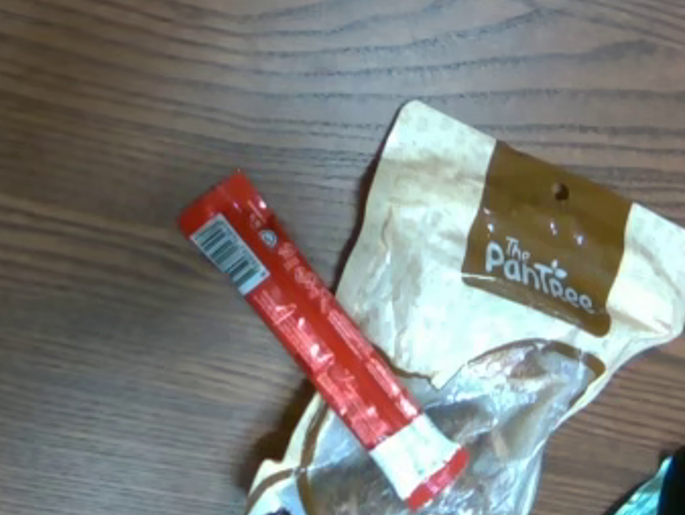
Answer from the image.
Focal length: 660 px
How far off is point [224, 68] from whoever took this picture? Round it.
10 in
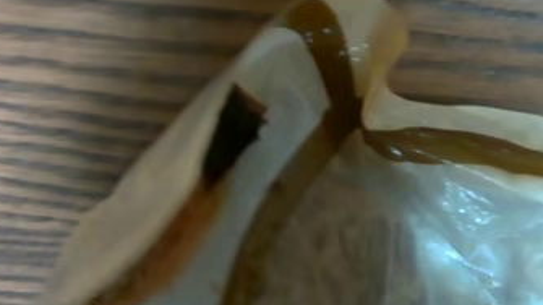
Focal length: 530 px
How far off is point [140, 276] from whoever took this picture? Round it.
3 in
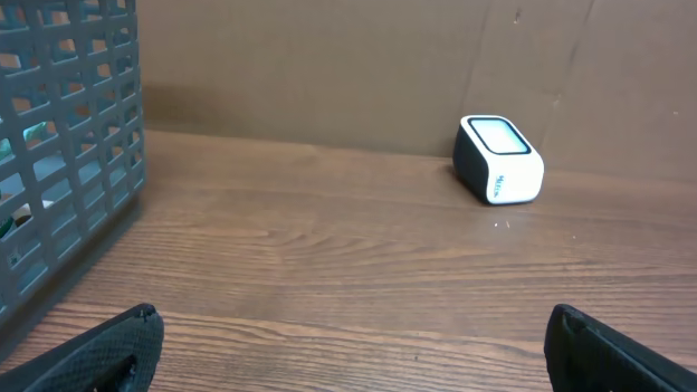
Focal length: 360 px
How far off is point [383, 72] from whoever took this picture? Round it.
23 in
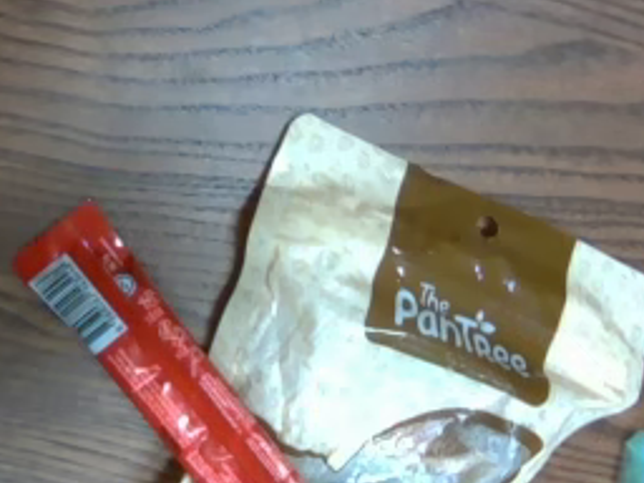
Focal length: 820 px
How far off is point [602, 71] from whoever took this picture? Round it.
12 in
